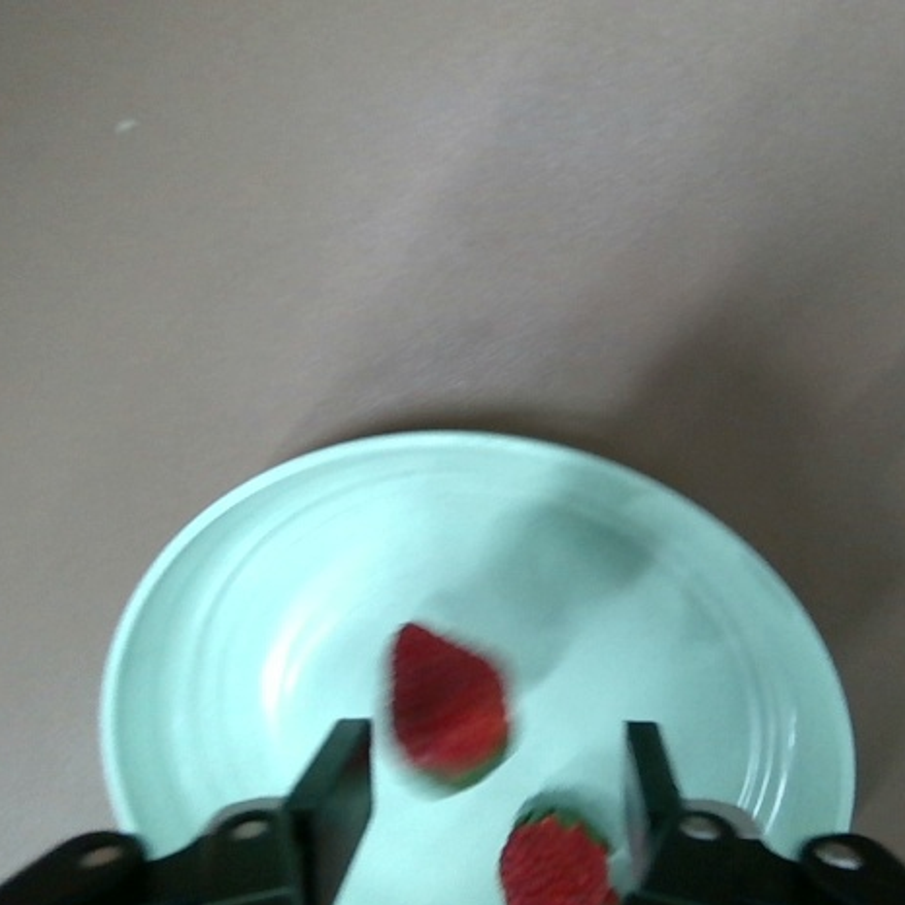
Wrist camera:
Query: For a 1cm opening, is the strawberry near (449,713) narrow enough? Return a boolean.
Result: false
Query: Need depth of the plate near (622,606) from the camera.
Result: 20.1cm
Query: please estimate depth for the strawberry near (449,713)
Result: 18.2cm
